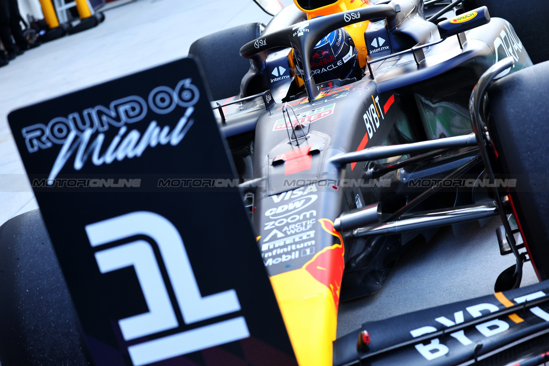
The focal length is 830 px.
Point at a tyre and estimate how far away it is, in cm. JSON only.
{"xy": [224, 58], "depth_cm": 438.4}
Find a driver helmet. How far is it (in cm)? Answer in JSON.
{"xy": [333, 58], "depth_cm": 351.0}
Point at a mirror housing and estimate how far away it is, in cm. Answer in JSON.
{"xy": [464, 22], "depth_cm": 314.3}
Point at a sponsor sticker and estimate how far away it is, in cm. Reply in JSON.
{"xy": [306, 117], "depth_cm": 311.4}
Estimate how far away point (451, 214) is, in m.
2.636
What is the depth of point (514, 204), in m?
2.535
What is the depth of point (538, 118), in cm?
248.7
